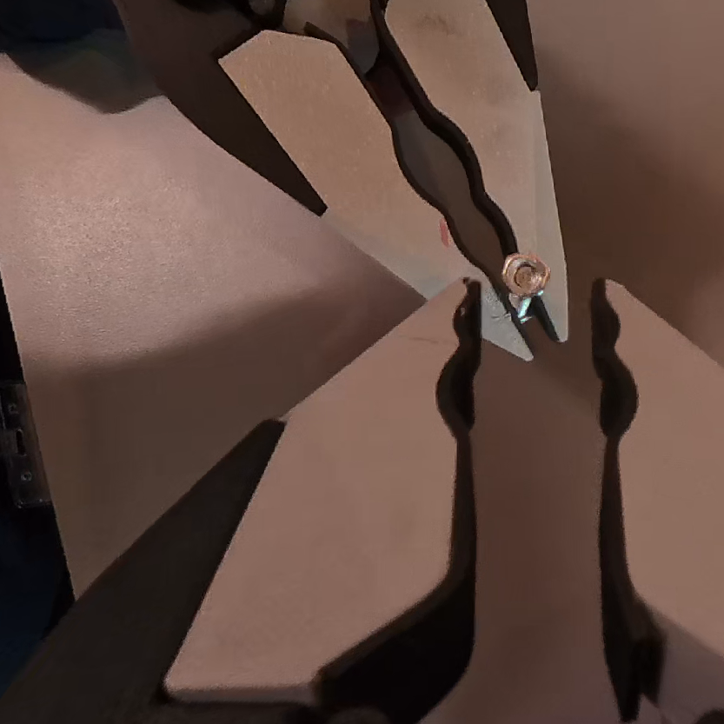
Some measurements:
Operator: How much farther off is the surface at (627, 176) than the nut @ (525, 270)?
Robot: 100 millimeters
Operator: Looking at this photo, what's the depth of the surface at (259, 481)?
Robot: 91 millimeters
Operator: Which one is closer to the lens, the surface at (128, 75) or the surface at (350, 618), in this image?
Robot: the surface at (350, 618)
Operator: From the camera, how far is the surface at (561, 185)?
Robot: 268 millimeters
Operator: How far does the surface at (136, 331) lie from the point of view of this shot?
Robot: 297 millimeters
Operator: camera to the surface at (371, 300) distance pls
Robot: 279 millimeters
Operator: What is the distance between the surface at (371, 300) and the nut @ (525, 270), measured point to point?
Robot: 121 millimeters
